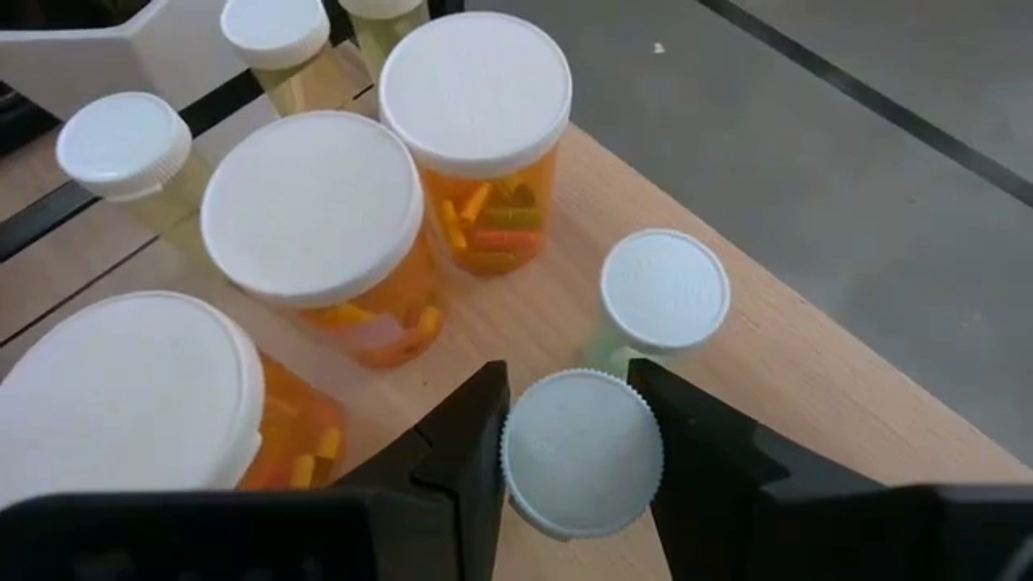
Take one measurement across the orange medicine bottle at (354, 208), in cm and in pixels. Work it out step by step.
Real size ≈ 4.2 cm
Edges: (291, 307), (398, 140)
Size in the image = √((398 - 291)² + (307 - 140)²) = 198 px
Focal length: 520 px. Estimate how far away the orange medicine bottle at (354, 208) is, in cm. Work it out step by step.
Depth = focal length · real size / size in the image = 520 · 4.2 / 198 = 11.0 cm
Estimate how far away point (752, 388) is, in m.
0.16
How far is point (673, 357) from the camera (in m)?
0.16
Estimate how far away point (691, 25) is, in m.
1.57
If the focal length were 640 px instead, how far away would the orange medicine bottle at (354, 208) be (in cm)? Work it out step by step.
Depth = focal length · real size / size in the image = 640 · 4.2 / 198 = 13.6 cm
